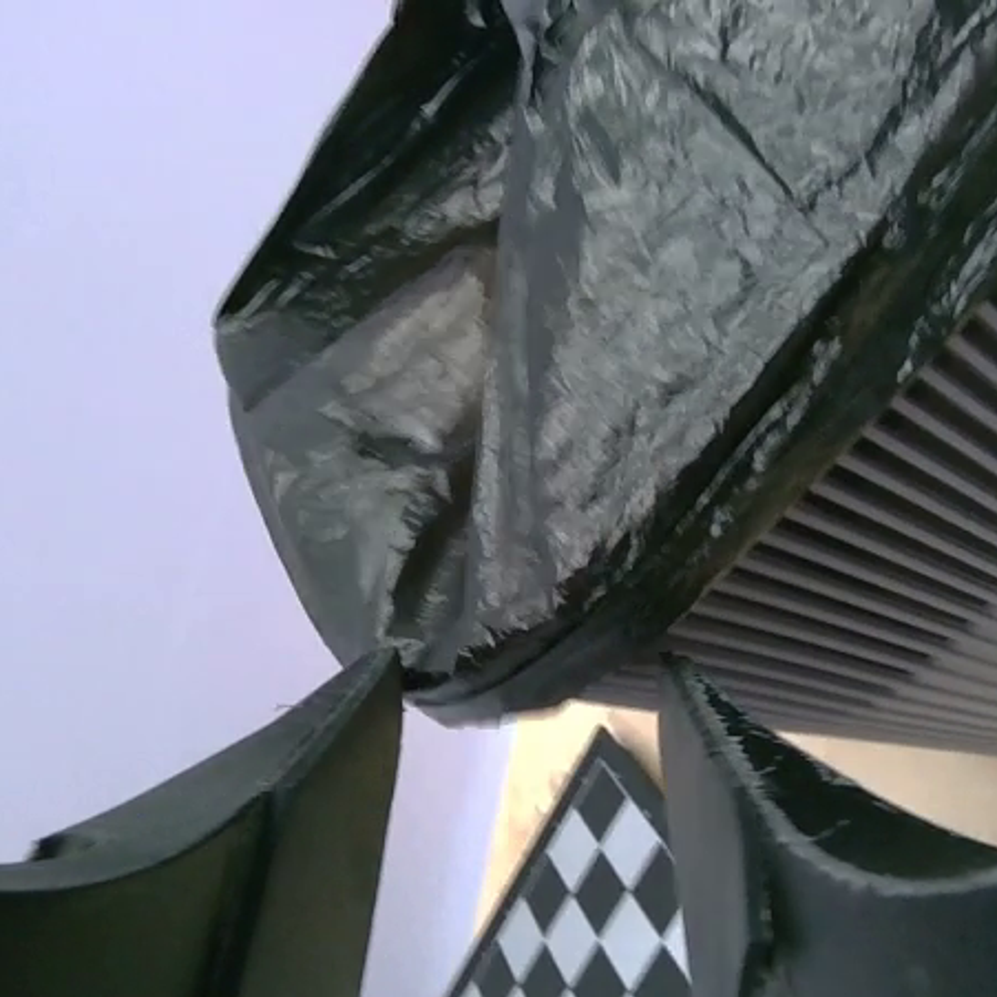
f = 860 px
Operator: If the robot picked up the chessboard at (573, 973) and carried it to the trash bag at (602, 266), would that object end up farther from the camera or closer to it than where it started?
(A) farther (B) closer
Robot: B
Operator: On the screen, which way vertically is the chessboard at (573, 973) from the trash bag at (602, 266)? Up or down?
(A) up (B) down
Robot: B
Operator: Is the claw left of the trash bag at (602, 266)?
(A) No (B) Yes
Robot: B
